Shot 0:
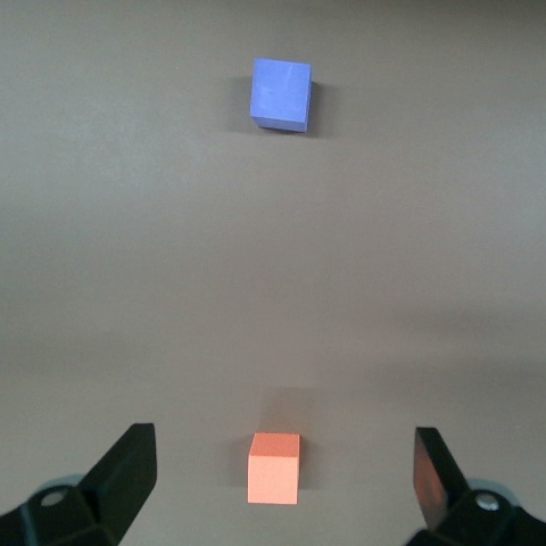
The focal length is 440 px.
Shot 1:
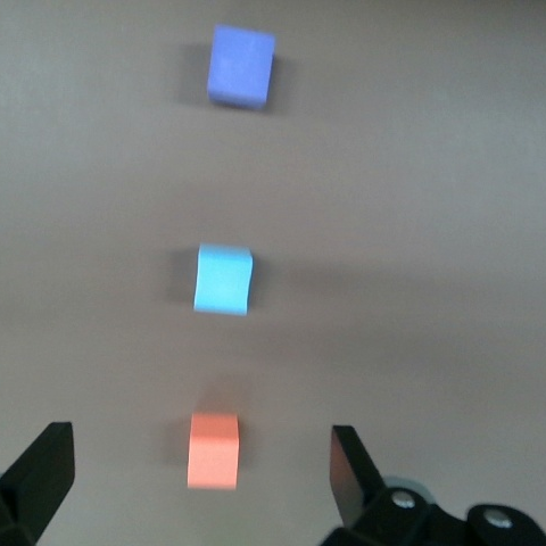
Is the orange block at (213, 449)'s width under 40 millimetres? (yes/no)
No.
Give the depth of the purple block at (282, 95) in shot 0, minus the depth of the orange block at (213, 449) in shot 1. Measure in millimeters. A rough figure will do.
-71 millimetres.
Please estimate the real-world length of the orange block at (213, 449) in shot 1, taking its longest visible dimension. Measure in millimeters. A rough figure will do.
91 millimetres.
